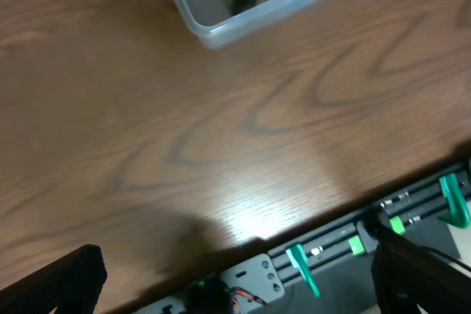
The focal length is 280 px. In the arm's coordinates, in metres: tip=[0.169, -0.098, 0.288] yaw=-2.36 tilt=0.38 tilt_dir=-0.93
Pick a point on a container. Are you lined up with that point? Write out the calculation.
Container: at (218, 27)
Spot straight below the gripper: (219, 164)
Gap right in the image ≈ -0.003 m
Gap up in the image ≈ 0.148 m
Image right, in the arm's axes = (cos(yaw), sin(yaw)) = (cos(-2.36), sin(-2.36)) = (-0.710, -0.704)
Image up, in the arm's axes = (-sin(yaw), cos(yaw)) = (0.704, -0.710)
Move = gap right × image right + gap up × image up = -0.003 × (-0.710, -0.704) + 0.148 × (0.704, -0.710) = (0.106, -0.103) m
New position = tip + move = (0.169, -0.098) + (0.106, -0.103) = (0.275, -0.201) m
Length of the move = √(0.106² + (-0.103)²) = 0.148 m
Lined up (within 0.02 m)? 0.148 ≥ 0.02, so no
